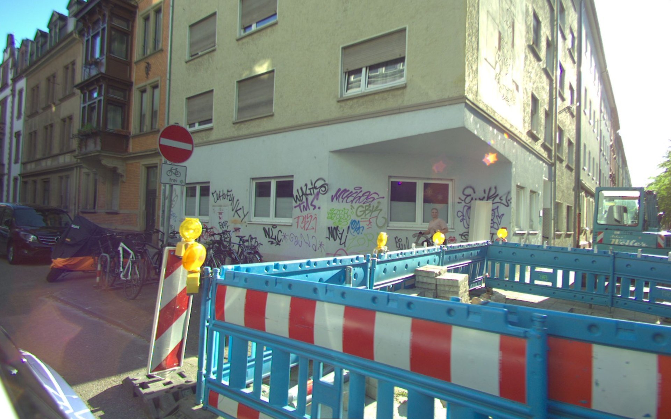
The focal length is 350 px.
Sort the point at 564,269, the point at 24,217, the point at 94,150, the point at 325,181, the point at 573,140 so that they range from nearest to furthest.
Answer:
the point at 564,269 → the point at 325,181 → the point at 24,217 → the point at 94,150 → the point at 573,140

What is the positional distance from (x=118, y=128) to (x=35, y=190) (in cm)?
1281

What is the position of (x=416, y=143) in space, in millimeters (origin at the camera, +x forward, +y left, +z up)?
(8304, -2042, 1504)

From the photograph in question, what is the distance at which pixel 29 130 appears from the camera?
998 inches

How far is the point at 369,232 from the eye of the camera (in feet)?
29.7

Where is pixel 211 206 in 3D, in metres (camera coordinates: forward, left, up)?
(11.88, 4.05, 0.07)

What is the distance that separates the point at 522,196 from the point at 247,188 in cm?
851

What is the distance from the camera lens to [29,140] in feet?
82.9

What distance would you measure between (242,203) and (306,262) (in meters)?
3.11

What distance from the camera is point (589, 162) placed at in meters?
23.1

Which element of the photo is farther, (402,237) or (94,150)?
(94,150)

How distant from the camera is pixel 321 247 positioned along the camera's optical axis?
8.99 m

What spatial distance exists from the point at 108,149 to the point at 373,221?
1278 cm

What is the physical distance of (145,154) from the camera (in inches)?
566

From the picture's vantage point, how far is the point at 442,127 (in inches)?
285

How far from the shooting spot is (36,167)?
78.4ft

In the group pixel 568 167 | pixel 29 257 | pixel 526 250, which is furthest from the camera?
pixel 568 167

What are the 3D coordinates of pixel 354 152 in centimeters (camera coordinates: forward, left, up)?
(904, -63, 142)

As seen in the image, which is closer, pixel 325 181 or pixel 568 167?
pixel 325 181

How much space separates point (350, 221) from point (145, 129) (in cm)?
1086

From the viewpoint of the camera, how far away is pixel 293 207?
9.66 meters

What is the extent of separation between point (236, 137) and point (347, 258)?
17.7 feet

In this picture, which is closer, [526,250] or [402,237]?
[526,250]
